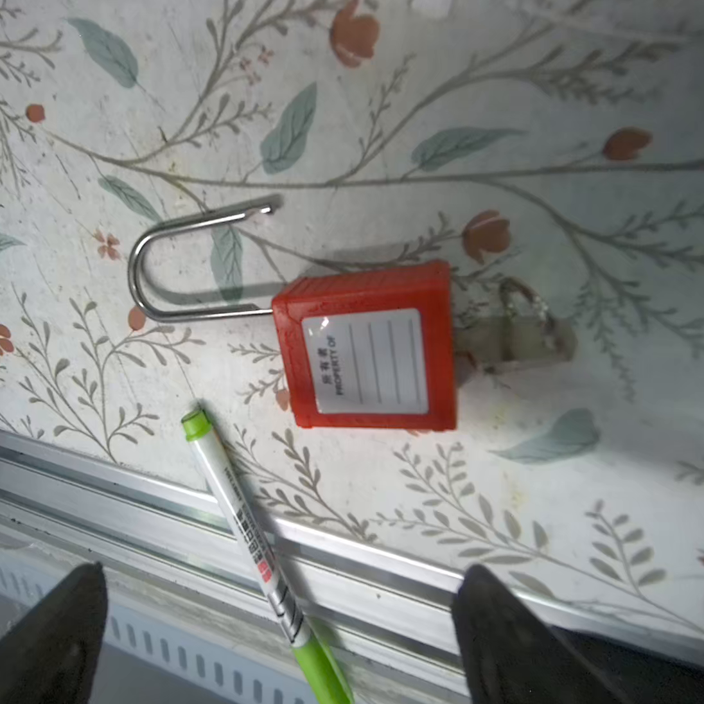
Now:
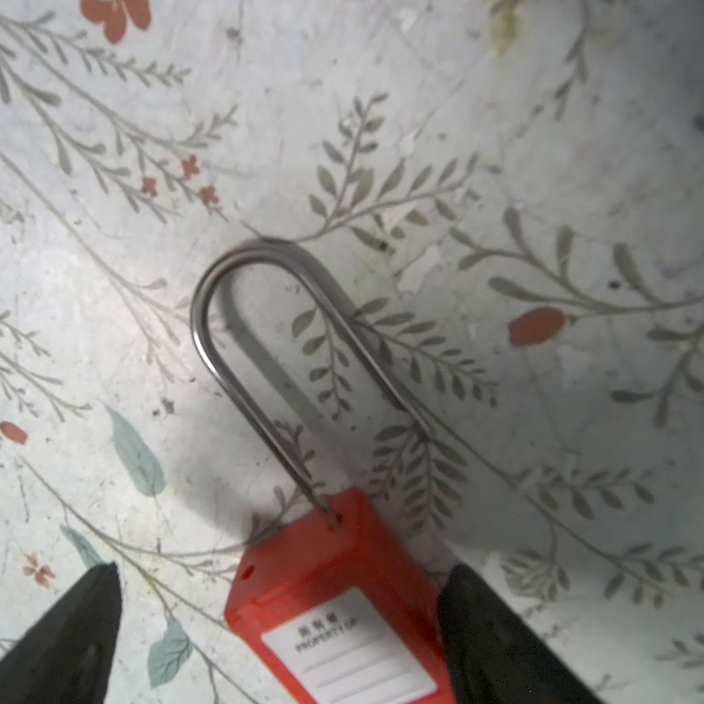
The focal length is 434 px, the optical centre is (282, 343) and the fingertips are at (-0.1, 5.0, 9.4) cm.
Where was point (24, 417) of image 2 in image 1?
[34, 89]
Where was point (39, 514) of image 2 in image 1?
[82, 181]
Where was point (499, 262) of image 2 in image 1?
out of view
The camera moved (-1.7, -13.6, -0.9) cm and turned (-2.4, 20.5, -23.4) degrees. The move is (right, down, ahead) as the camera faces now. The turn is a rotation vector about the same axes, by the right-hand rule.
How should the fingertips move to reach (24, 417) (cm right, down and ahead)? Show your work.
In image 1: (34, 89)
Lens distortion: small
With the camera's turn undone = (34, 89) rotated by (2.4, -20.5, 23.4) degrees = (-57, -154)
Parallax in y = -154 - 417 = -571 px
Pixels from centre = -154 - 343 = -497 px
Depth = (focal length × move down - pixels from centre × move ahead) / parallax = (434 × (-13.6) - (-497) × (-0.9)) / (-571) = (-5902.4 - 447.3) / (-571) = -6349.7 / (-571) = 11.1 cm
Right of the camera = (x - centre x) × depth / focal length = (24 - 282) × 11.1 / 434 = -6.6 cm
Down from the camera = (y - centre y) × depth / focal length = (417 - 343) × 11.1 / 434 = 1.9 cm
From the fingertips = (right, down, depth) - fingertips = (-6.6, 1.9, 11.1) - (-0.1, 5.0, 9.4) = (-6.5, -3.1, 1.7) cm
Between the fingers? no
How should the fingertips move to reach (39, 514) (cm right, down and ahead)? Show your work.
In image 1: (82, 181)
Lens distortion: small
With the camera's turn undone = (82, 181) rotated by (2.4, -20.5, 23.4) degrees = (-37, -4)
Parallax in y = -4 - 514 = -518 px
Pixels from centre = -4 - 343 = -347 px
Depth = (focal length × move down - pixels from centre × move ahead) / parallax = (434 × (-13.6) - (-347) × (-0.9)) / (-518) = (-5902.4 - 312.3) / (-518) = -6214.7 / (-518) = 12.0 cm
Right of the camera ≈ -6.7 cm
Down from the camera ≈ 4.4 cm
From the fingertips = (right, down, depth) - fingertips = (-6.7, 4.4, 12.0) - (-0.1, 5.0, 9.4) = (-6.6, -0.6, 2.6) cm
Between the fingers? no
